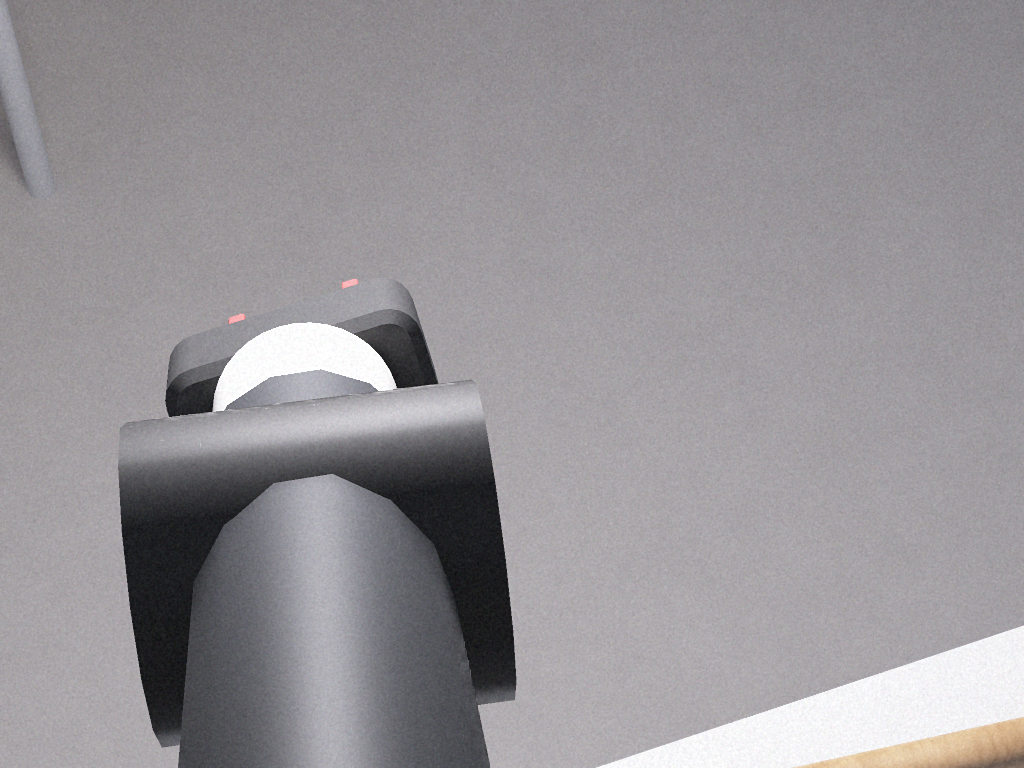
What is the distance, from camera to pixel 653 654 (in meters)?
2.049

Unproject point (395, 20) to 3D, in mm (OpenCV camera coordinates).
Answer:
(-126, -392, 2500)

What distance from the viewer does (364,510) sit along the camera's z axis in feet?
1.993

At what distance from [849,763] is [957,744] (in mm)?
52

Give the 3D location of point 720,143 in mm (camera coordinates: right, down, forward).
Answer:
(215, -248, 2393)

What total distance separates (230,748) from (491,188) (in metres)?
1.900

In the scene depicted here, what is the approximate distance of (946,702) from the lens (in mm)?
1136

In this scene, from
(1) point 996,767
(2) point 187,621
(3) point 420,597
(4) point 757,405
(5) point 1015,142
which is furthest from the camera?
(5) point 1015,142

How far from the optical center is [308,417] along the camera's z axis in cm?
64.6

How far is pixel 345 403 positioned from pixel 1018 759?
1.825 feet

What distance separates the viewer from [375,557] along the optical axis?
57.5cm

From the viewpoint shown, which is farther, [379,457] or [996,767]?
[996,767]

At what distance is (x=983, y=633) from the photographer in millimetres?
2057

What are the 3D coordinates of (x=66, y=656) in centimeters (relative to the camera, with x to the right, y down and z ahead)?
(-39.5, 24.2, 205.5)

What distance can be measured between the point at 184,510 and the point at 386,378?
6.31 inches

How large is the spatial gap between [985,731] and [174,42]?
5.234ft

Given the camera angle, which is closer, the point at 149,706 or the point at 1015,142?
the point at 149,706

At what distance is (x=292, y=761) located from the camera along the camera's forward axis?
461mm

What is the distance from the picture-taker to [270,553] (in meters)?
0.577

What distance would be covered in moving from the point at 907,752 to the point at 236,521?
1.838 ft

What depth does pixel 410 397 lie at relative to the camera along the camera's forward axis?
652mm

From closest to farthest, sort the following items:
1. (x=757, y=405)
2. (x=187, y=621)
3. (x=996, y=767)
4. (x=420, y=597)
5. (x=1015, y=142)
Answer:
(x=420, y=597) < (x=187, y=621) < (x=996, y=767) < (x=757, y=405) < (x=1015, y=142)
